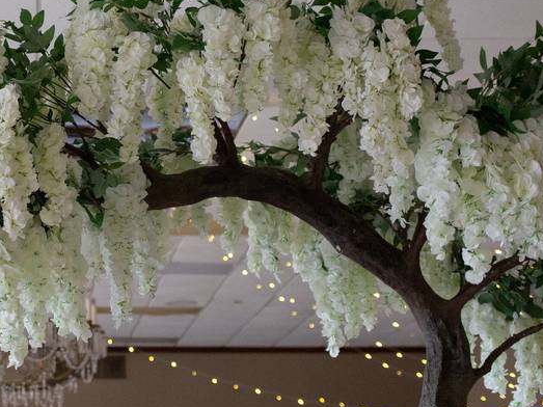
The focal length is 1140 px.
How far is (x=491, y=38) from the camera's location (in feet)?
17.5

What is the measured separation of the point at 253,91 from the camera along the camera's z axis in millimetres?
2836

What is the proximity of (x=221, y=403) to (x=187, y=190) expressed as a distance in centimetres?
990

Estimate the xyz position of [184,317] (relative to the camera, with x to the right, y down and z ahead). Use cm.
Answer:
(-87, 114, 1137)

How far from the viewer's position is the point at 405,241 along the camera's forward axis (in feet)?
11.4

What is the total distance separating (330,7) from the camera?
3.04 meters

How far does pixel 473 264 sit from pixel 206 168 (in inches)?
29.7

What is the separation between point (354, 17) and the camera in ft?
9.65

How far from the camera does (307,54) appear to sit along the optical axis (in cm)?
300

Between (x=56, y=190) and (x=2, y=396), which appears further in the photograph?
(x=2, y=396)

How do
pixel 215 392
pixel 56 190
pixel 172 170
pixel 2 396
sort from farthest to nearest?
pixel 215 392 → pixel 2 396 → pixel 172 170 → pixel 56 190

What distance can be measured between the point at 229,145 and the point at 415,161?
1.65 ft

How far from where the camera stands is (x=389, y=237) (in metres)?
3.74

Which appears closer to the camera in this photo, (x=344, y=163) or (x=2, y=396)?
(x=344, y=163)

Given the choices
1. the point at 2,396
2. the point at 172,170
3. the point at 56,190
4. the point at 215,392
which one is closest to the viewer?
the point at 56,190

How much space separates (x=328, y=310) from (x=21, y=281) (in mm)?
1247

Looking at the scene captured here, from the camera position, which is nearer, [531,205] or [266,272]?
[531,205]

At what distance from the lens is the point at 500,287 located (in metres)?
3.82

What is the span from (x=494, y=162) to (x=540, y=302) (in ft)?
3.41

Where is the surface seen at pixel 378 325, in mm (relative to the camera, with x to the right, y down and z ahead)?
(1108, 1266, 11831)

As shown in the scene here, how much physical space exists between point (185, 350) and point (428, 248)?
920 centimetres

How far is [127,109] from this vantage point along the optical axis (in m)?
2.76

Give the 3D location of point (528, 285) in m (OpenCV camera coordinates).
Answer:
(0.87, 0.28, 3.87)
